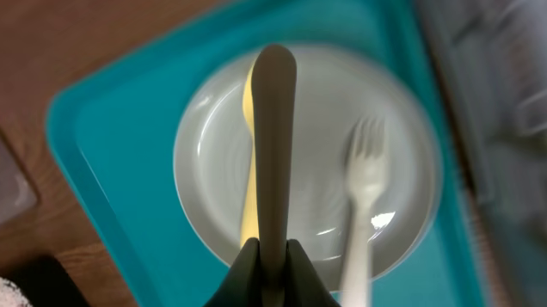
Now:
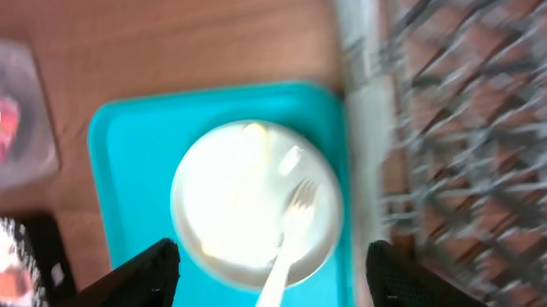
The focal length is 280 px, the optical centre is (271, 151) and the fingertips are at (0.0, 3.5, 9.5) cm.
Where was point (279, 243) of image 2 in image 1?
[347, 216]
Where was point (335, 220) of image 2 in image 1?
[428, 161]
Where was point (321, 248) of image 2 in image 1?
[412, 210]
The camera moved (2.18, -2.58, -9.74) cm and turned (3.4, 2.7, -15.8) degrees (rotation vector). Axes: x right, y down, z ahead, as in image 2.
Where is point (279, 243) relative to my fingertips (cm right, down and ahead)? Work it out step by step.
Match in image 1: (347, 216)
Lens distortion: small
Corrected for the turn = (347, 216) rotated by (-3.4, -2.7, 15.8) degrees = (311, 250)
Disparity in x = 311 - 279 = 32 px
Pixels from centre = 311 - 271 = 40 px
Depth = (focal length * move right - pixels from centre * move ahead) / disparity = (280 * 2.18 - 40 * (-9.74)) / 32 = (610.4 - (-389.6)) / 32 = 1000 / 32 = 31.2 cm
Right of the camera = (x - centre x) * depth / focal length = (279 - 271) * 31.2 / 280 = 0.9 cm
Down from the camera = (y - centre y) * depth / focal length = (243 - 151) * 31.2 / 280 = 10.3 cm
Offset = (right, down, depth) - fingertips = (0.9, 10.3, 31.2) - (0.0, 3.5, 9.5) = (0.9, 6.8, 21.7) cm
Between the fingers? no
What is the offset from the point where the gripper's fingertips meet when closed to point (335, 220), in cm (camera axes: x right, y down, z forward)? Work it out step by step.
Match in image 1: (428, 161)
Lens distortion: small
Corrected for the turn = (428, 161) rotated by (-3.4, -2.7, 15.8) degrees = (402, 217)
Disparity in x = 402 - 335 = 67 px
Pixels from centre = 402 - 271 = 131 px
Depth = (focal length * move right - pixels from centre * move ahead) / disparity = (280 * 2.18 - 131 * (-9.74)) / 67 = (610.4 - (-1275.94)) / 67 = 1886.34 / 67 = 28.2 cm
Right of the camera = (x - centre x) * depth / focal length = (335 - 271) * 28.2 / 280 = 6.4 cm
Down from the camera = (y - centre y) * depth / focal length = (220 - 151) * 28.2 / 280 = 6.9 cm
Offset = (right, down, depth) - fingertips = (6.4, 6.9, 28.2) - (0.0, 3.5, 9.5) = (6.4, 3.4, 18.7) cm
Between the fingers? no
